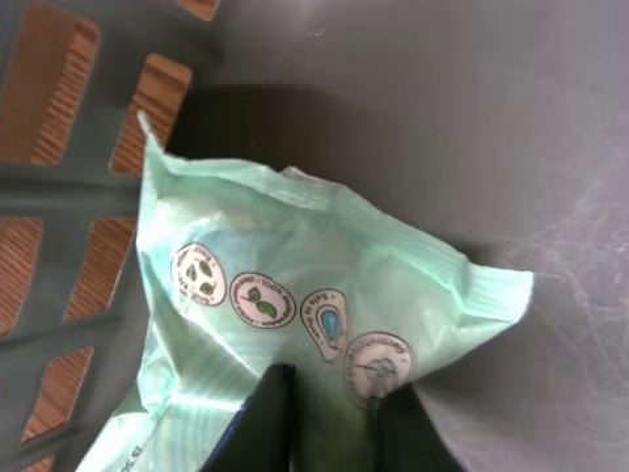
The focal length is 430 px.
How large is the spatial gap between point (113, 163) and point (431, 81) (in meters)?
0.07

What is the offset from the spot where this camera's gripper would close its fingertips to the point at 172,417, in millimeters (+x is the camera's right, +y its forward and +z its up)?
(-34, 1, -7)

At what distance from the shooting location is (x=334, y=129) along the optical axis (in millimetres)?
102

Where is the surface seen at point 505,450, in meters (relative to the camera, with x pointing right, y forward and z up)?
(0.045, 0.098, -0.051)

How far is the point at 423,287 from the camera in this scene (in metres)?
0.08

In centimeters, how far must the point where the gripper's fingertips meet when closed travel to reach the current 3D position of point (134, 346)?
5.2

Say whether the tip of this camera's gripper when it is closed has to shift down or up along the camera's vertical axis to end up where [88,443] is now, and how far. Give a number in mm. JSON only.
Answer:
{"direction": "down", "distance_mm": 24}

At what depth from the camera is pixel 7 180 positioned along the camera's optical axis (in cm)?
7.3

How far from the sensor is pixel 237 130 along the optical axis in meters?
0.11

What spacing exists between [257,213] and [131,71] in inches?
1.41

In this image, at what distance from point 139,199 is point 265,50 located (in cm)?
4.6

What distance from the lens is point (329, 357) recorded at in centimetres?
8.2

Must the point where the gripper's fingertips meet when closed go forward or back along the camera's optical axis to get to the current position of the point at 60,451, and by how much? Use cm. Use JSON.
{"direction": "forward", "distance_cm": 2.1}

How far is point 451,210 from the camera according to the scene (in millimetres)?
96

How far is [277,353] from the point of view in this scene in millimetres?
86

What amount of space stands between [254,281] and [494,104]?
0.06m

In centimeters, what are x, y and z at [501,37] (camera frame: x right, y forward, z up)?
(4.0, 8.9, 4.2)

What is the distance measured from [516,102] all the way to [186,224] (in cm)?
7.4

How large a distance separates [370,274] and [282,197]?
2.4cm

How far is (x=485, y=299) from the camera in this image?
3.24 inches

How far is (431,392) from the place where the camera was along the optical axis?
0.335ft

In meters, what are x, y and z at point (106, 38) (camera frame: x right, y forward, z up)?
(-0.036, 0.075, 0.034)
